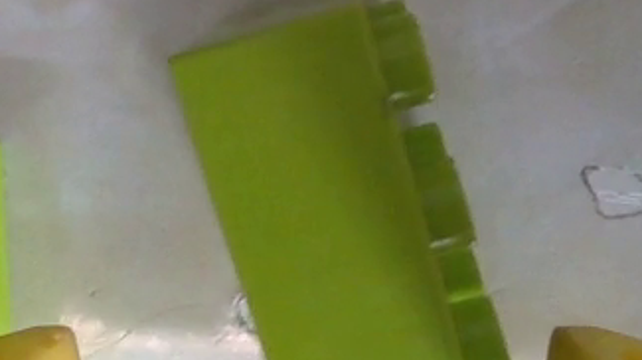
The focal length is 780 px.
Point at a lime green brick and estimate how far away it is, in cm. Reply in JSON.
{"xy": [342, 210], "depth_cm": 7.7}
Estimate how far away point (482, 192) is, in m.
0.106
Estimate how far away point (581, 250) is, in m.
0.106
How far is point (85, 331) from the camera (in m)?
0.113
